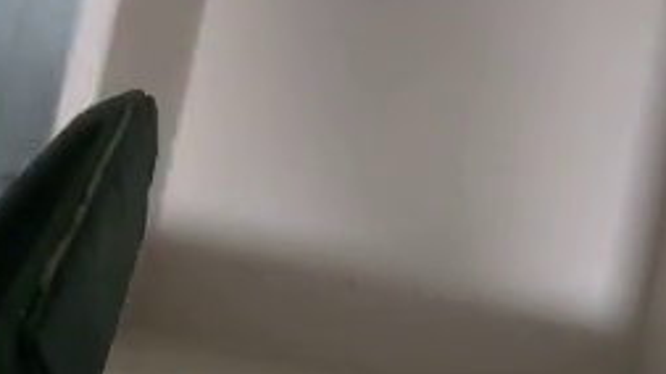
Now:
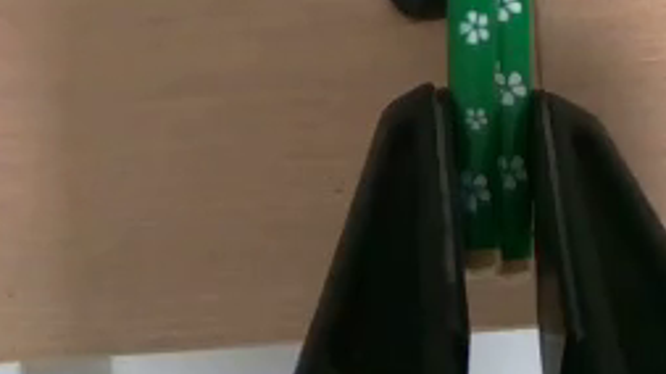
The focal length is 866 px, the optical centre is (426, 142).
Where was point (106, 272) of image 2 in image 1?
out of view
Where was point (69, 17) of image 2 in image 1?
out of view
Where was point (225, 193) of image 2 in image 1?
out of view
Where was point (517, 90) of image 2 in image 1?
out of view
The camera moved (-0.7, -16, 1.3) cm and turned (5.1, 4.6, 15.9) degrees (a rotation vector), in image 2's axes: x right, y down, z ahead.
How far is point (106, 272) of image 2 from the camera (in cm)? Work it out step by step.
Same point in image 1: out of view, so can't triangulate
Depth by eye: about 14.8 cm
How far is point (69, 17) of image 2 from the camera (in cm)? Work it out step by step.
Same point in image 1: out of view, so can't triangulate
Depth by eye: about 15.2 cm
